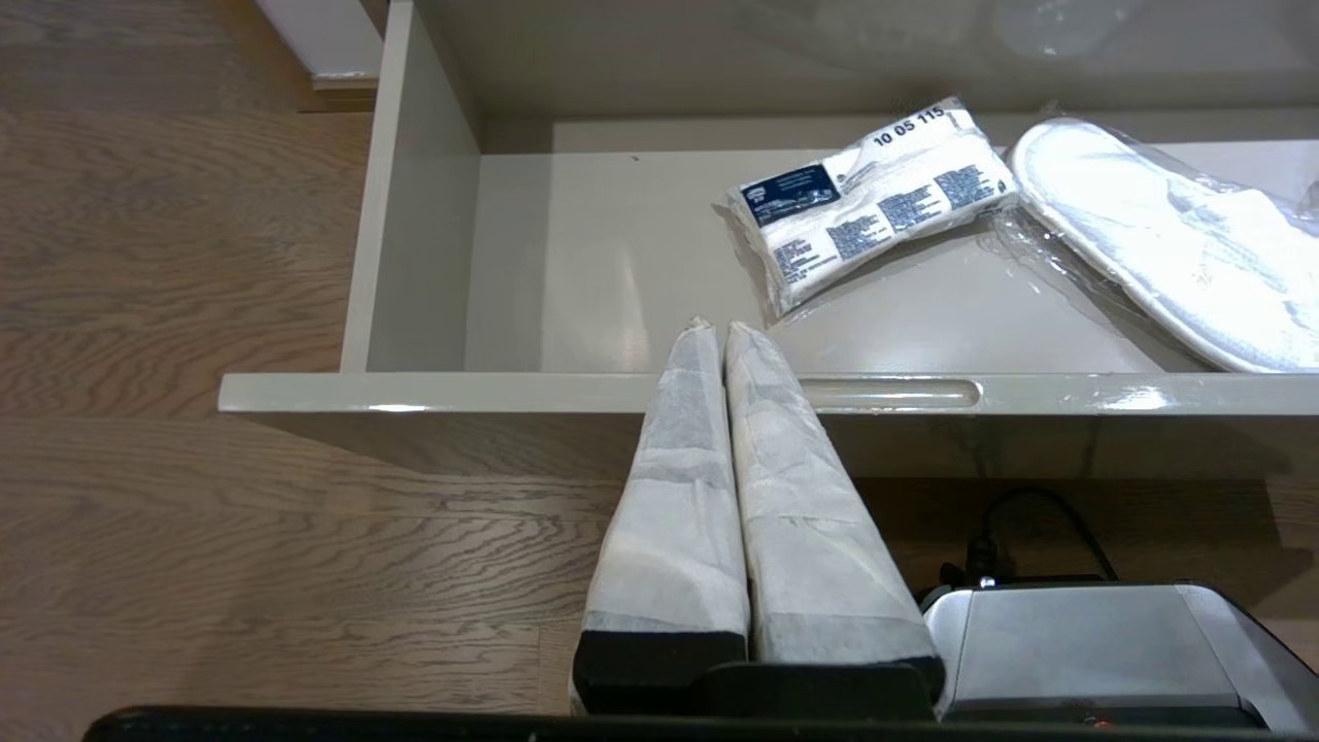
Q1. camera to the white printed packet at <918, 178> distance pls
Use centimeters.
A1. 50.2 centimeters

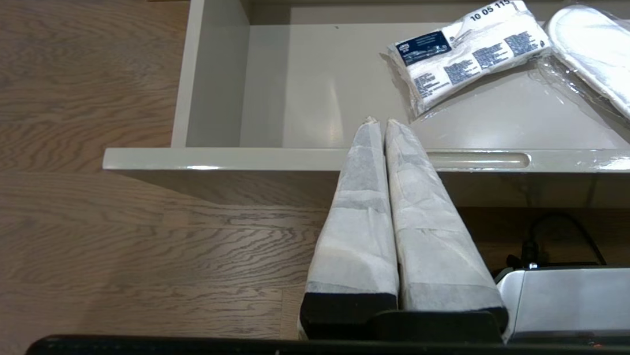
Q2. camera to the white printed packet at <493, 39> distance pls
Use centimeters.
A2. 50.2 centimeters

